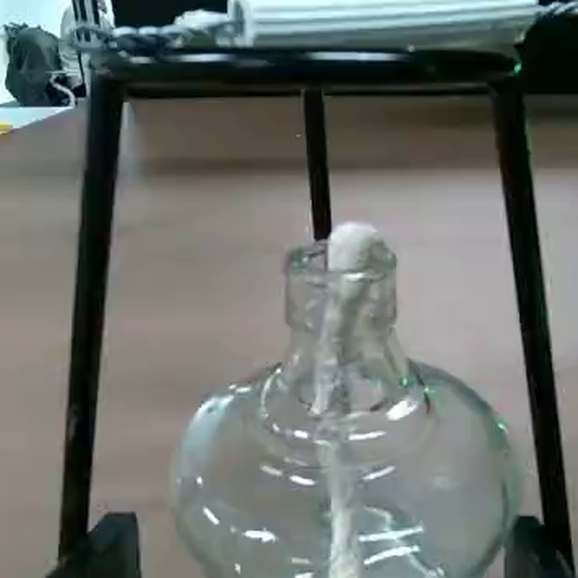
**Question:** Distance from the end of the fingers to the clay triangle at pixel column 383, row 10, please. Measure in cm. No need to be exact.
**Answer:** 12

